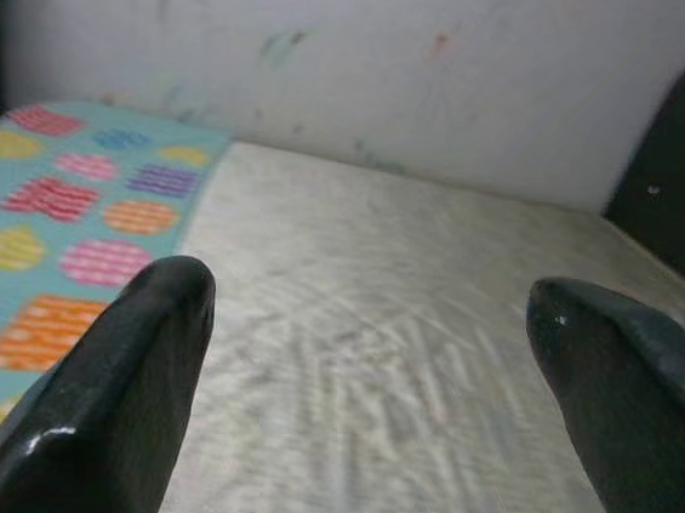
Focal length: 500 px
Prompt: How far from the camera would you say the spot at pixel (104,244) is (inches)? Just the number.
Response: 31.6

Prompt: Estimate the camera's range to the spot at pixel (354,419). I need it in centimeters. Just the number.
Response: 60.3

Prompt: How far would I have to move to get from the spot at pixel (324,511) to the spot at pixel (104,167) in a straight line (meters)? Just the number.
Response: 0.838

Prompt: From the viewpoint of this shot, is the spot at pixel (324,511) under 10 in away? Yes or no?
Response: No.

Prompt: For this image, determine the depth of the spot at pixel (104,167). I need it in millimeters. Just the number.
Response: 1024

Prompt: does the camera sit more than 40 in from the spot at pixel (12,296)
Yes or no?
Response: No.

